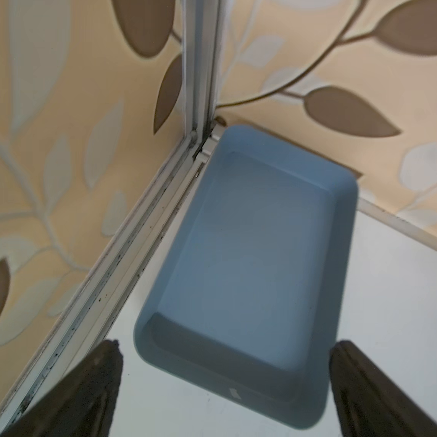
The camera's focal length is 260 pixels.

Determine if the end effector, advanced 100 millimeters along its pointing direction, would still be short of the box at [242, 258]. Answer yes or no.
Yes
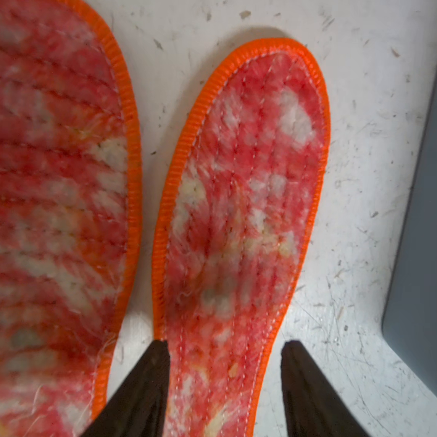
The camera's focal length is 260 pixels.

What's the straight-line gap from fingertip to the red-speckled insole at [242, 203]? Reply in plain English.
55 millimeters.
